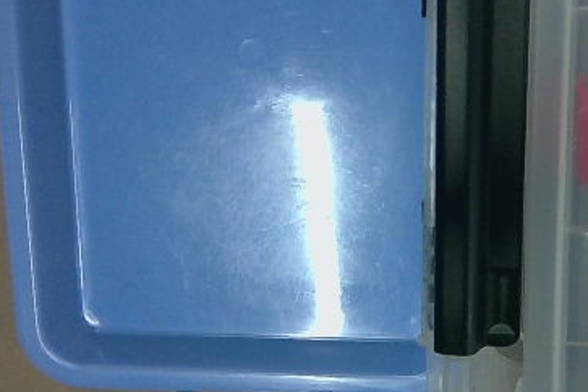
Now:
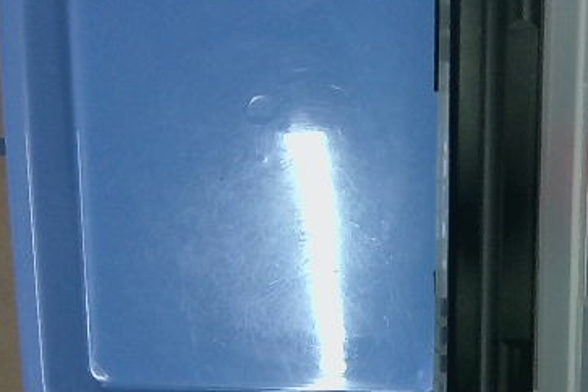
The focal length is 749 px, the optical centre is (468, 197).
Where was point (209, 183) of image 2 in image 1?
[201, 129]
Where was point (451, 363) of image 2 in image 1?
[438, 292]
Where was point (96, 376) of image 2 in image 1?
[90, 321]
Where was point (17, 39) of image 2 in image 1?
out of view
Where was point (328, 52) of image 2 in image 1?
out of view
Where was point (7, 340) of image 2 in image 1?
[0, 286]
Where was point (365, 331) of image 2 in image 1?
[357, 277]
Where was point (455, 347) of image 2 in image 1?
[443, 273]
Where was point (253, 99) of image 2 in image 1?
[243, 43]
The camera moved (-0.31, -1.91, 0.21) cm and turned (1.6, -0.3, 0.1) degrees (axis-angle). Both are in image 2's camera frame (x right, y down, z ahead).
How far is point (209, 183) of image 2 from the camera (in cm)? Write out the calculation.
Match in image 1: (201, 129)
Lens distortion: small
Corrected for the turn = (201, 129) rotated by (-1.6, 0.3, -0.1) degrees = (206, 151)
Parallax in y = 151 − 183 = -32 px
Pixels from centre = 151 − 197 = -46 px
Depth = (focal length × move down − pixels from centre × move ahead) ÷ parallax = (749 × (-1.91) − (-46) × 0.21) ÷ (-32) = (-1430.59 − (-9.66)) ÷ (-32) = -1420.93 ÷ (-32) = 44.4 cm
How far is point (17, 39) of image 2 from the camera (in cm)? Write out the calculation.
Match in image 1: out of view, so can't triangulate
Depth by eye ≈ 39.7 cm
